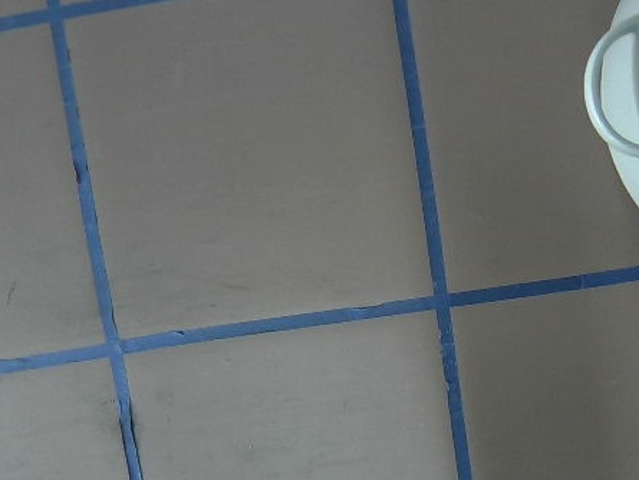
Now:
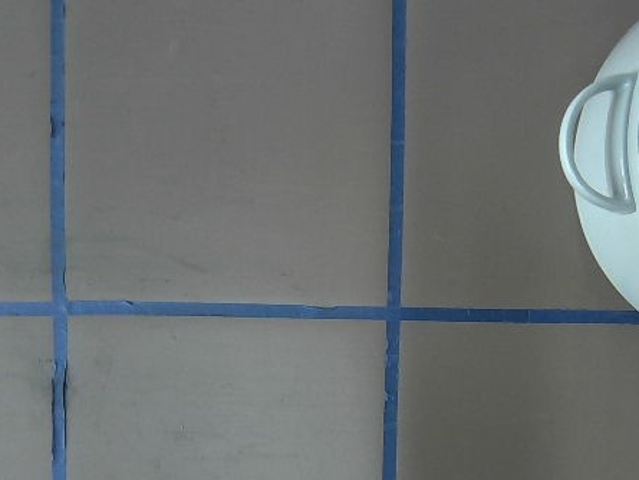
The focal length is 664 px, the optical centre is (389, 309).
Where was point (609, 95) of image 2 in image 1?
[631, 38]
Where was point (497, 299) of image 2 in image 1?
[545, 269]
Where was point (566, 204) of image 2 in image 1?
[602, 161]
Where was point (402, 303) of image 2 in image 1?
[449, 290]
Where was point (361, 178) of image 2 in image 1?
[386, 170]
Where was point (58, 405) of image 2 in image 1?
[128, 443]
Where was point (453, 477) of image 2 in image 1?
[528, 458]
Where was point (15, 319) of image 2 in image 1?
[74, 366]
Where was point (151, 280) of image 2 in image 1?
[197, 307]
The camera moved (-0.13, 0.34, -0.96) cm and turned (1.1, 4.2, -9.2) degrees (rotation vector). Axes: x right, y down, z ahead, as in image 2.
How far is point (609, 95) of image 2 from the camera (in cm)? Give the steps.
In image 1: (631, 38)
Lens distortion: small
Without the rotation = (631, 38) rotated by (-1.1, -4.2, 9.2) degrees = (613, 96)
Disparity in x = 613 - 609 = 4 px, too small to triangulate
Estimated depth ≈ 36.0 cm
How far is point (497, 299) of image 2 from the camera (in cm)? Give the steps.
In image 1: (545, 269)
Lens distortion: small
Without the rotation = (545, 269) rotated by (-1.1, -4.2, 9.2) degrees = (498, 303)
Disparity in y = 303 - 299 = 4 px, too small to triangulate
Estimated depth ≈ 47.6 cm
